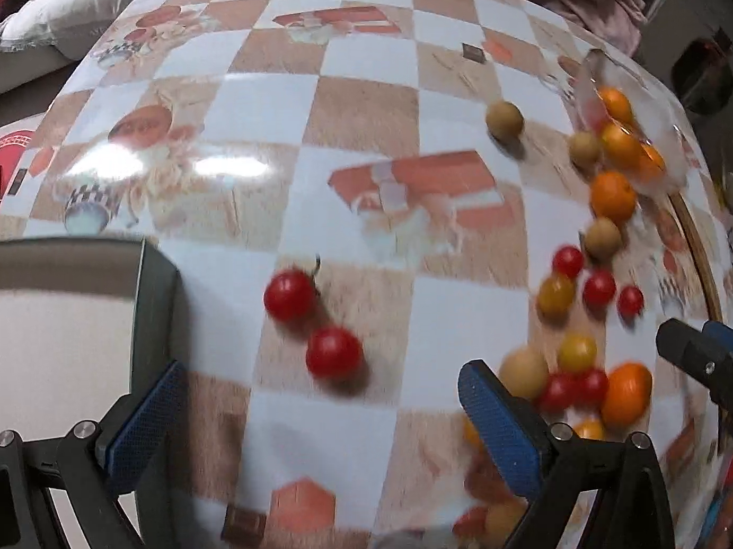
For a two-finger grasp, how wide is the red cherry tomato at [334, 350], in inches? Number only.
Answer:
0.9
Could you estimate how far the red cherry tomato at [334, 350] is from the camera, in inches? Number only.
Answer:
4.9
